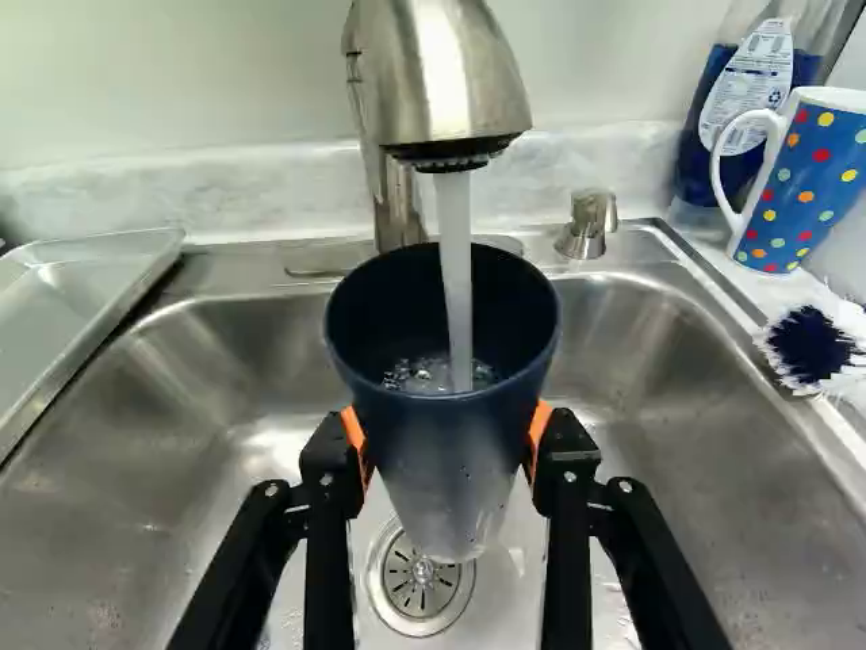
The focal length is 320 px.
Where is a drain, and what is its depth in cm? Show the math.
Location: (444, 616)
Edge pixels: (369, 561), (464, 610)
Span in pixels = √((464 − 369)² + (610 − 561)²) = 107 px
Real span ≈ 10.9 cm
Distance = focal length × real span / span in pixels = 320 × 10.9 / 107 = 32.6 cm
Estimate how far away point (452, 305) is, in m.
0.131
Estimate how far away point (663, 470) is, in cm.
32.6
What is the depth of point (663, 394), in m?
0.312
